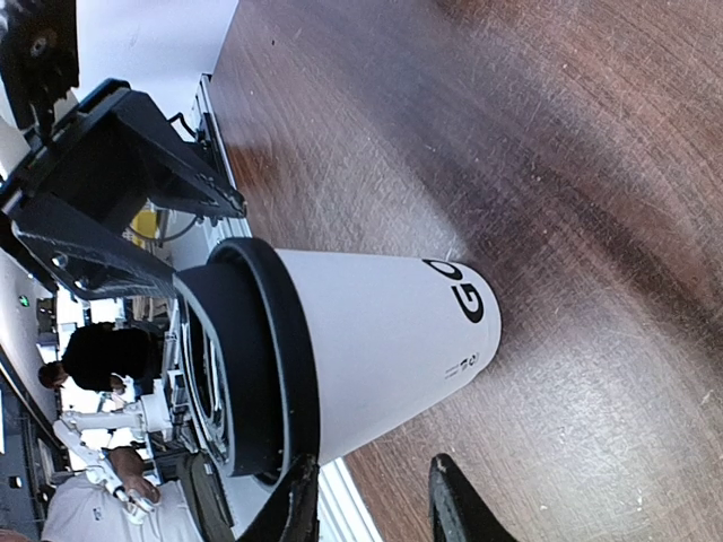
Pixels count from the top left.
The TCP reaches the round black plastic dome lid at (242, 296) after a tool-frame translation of 3 centimeters left, 4 centimeters up and 2 centimeters forward.
